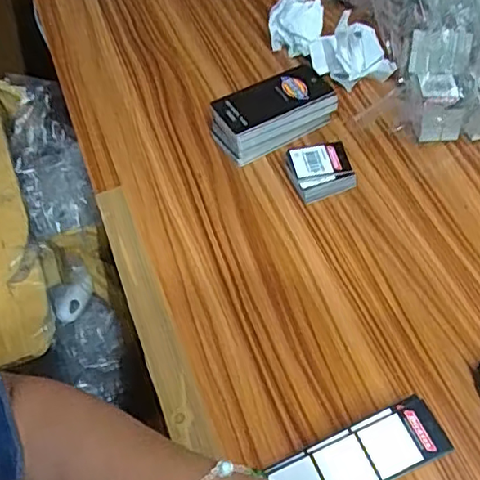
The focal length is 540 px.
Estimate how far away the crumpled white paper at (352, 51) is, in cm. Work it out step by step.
Edges: (339, 20), (391, 75)
Actual span ≈ 7.7 cm
Span in the image = √((391 − 339)² + (75 − 20)²) = 76 px
Depth = focal length × actual span ÷ span in the image = 540 × 7.7 ÷ 76 = 54.7 cm
